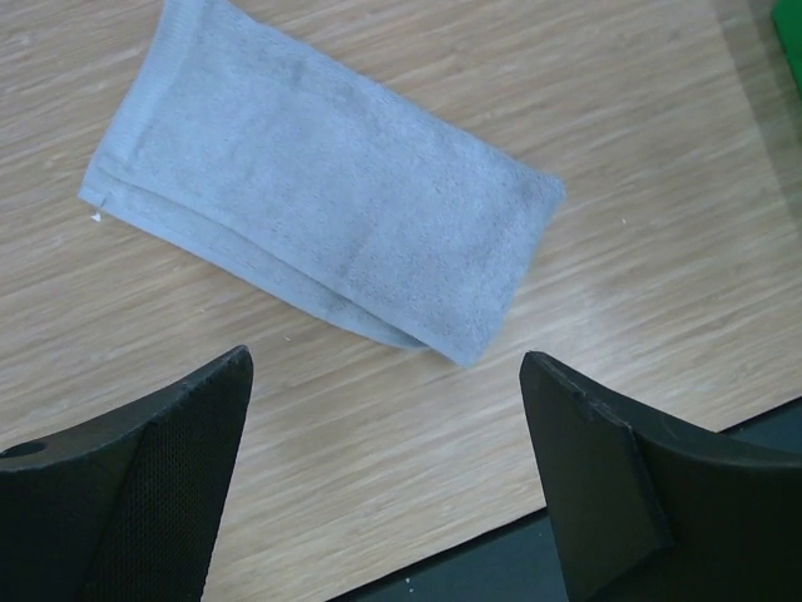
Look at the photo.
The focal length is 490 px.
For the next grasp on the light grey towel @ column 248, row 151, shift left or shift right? left
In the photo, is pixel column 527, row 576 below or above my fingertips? below
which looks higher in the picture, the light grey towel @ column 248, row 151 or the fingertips the light grey towel @ column 248, row 151
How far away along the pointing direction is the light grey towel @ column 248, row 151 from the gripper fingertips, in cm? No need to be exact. 16
